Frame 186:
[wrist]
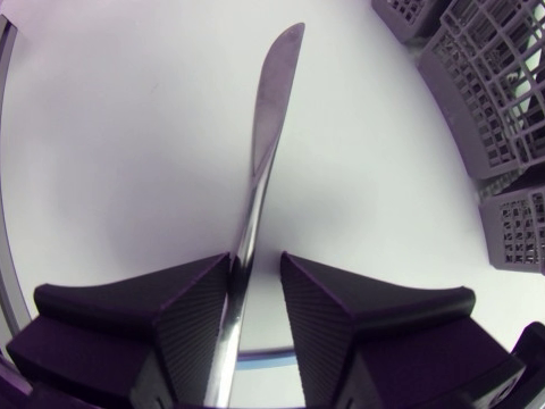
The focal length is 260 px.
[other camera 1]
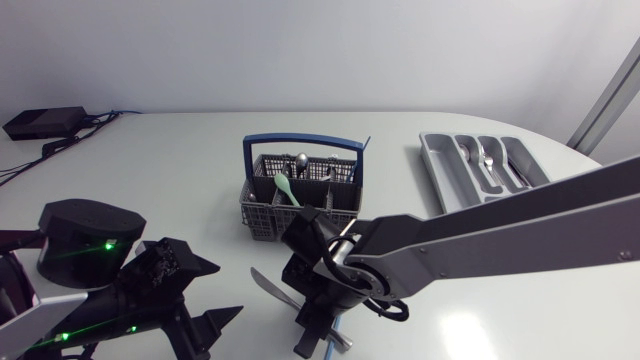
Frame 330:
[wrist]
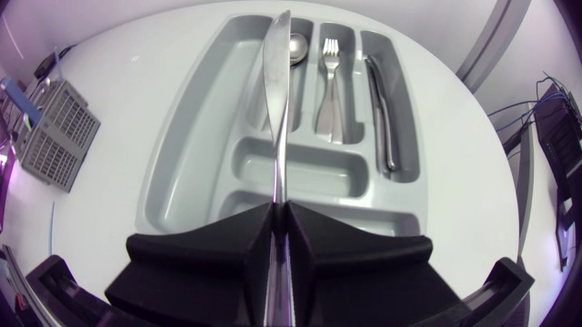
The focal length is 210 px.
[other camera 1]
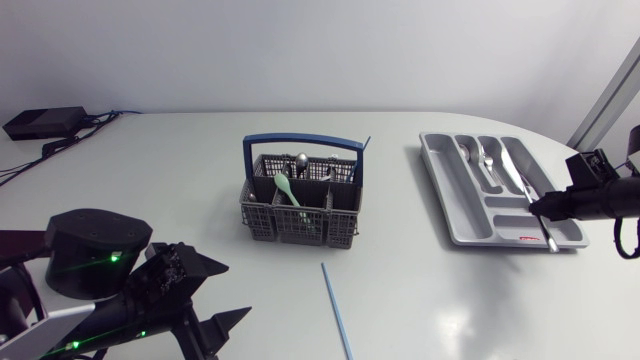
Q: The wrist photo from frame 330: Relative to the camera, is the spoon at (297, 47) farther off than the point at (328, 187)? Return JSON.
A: {"result": true}
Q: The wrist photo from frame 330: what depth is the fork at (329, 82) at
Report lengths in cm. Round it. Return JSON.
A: {"result_cm": 27}
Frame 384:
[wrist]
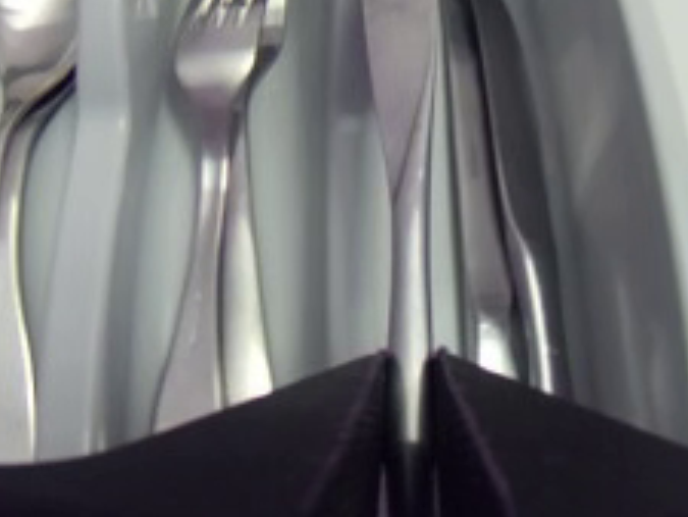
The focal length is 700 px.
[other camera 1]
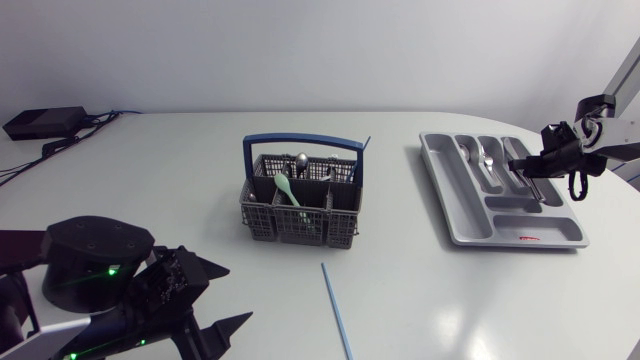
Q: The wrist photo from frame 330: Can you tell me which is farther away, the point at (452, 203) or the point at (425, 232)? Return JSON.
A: {"result": "point at (452, 203)"}
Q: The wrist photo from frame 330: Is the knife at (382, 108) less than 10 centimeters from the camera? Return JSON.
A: {"result": false}
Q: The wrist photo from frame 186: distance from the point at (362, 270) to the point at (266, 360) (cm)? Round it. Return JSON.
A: {"result_cm": 6}
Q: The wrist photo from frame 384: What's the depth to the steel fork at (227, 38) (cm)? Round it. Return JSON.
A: {"result_cm": 17}
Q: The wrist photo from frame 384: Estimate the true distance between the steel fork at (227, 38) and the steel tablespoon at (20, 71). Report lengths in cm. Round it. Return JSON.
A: {"result_cm": 7}
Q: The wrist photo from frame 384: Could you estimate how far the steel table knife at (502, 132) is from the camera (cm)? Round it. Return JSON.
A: {"result_cm": 19}
